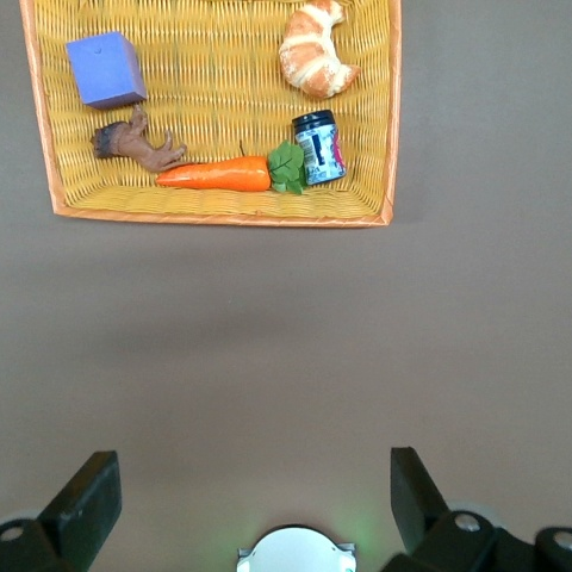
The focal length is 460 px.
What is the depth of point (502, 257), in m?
0.60
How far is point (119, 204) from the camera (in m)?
0.54
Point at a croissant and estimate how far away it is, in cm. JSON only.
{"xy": [312, 68], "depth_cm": 50.6}
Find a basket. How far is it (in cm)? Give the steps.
Location: (219, 92)
Edge pixels: (37, 113), (398, 113)
Size in the image = 398 - 37 = 361 px
True size ≈ 39.5 cm
Distance from the camera = focal length * true size / size in the image = 460 * 39.5 / 361 = 50.3 cm
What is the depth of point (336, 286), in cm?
61.0
